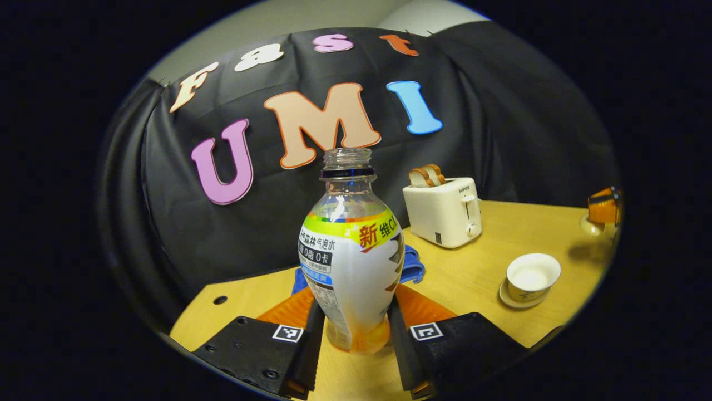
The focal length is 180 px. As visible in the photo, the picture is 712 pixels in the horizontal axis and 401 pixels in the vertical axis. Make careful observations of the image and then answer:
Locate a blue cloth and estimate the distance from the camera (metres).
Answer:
[413,264], 0.295 metres

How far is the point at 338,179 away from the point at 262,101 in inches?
23.76

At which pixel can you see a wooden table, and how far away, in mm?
(500,234), 309 mm

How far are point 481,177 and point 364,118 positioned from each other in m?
0.55

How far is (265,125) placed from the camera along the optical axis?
45.6 cm

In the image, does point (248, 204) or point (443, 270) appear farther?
point (248, 204)

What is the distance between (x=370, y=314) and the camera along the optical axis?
0.279 feet

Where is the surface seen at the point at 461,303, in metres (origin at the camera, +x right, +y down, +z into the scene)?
(0.149, 0.159, 0.181)

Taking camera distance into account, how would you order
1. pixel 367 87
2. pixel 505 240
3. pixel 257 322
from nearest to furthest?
pixel 257 322, pixel 505 240, pixel 367 87

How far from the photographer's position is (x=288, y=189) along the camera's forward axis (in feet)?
1.64

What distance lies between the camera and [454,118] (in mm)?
574

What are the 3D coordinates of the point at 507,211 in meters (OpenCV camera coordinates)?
(0.464, 0.023, 0.399)

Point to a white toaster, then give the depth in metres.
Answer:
[443,214], 0.326 metres

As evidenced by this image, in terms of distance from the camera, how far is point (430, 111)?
0.58m

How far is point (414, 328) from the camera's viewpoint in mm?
61

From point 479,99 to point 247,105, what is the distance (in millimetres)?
935

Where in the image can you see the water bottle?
(351, 261)

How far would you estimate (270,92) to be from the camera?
44.0 cm

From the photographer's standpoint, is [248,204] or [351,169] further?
[248,204]

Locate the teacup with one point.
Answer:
[533,276]

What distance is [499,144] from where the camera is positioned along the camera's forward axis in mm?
522

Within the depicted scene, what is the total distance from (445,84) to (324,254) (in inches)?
34.84
